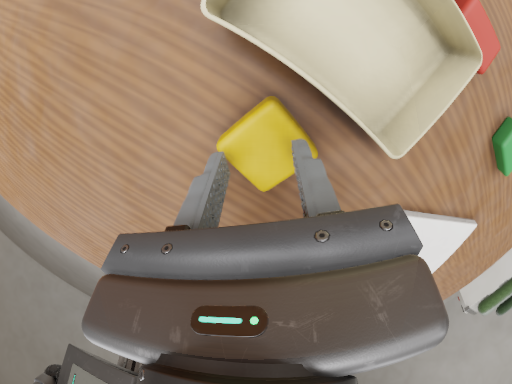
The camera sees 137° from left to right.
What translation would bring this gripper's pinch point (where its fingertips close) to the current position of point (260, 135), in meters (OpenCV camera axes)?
(0.001, -0.015, -0.003)

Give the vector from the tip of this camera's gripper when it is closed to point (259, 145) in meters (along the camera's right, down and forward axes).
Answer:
(0.000, -0.009, 0.002)

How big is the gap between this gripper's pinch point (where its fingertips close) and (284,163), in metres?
0.022

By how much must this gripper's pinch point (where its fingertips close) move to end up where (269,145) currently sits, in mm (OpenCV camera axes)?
(7, -9, 2)

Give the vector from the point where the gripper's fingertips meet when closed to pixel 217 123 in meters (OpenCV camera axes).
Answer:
(-0.034, -0.031, 0.015)

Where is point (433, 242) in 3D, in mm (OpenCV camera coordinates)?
(267, 76, 236)

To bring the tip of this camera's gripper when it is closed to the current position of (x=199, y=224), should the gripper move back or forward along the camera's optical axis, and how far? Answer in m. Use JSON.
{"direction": "back", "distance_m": 0.057}

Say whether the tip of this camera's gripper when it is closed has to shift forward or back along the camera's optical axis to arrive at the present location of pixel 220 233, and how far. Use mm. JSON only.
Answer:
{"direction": "back", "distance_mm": 83}

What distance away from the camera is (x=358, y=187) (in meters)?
0.199

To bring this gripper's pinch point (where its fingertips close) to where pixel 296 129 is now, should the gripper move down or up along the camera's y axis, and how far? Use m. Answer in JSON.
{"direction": "up", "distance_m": 0.020}

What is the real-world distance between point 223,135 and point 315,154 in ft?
0.236

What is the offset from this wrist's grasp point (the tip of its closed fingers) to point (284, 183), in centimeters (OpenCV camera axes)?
(2.5, 1.7, 5.0)

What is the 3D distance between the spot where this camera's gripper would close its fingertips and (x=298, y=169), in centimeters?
4.6

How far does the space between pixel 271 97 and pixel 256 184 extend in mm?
71

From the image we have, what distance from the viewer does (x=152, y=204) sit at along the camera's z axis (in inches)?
8.91

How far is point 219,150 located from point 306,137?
2.59 inches

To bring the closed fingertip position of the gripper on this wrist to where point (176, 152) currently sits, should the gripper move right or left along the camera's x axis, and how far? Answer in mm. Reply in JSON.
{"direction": "left", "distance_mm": 75}

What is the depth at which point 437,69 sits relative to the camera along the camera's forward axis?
0.358ft

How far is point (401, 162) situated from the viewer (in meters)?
0.177

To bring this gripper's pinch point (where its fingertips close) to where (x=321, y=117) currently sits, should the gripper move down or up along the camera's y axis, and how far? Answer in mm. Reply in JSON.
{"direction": "up", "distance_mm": 35}
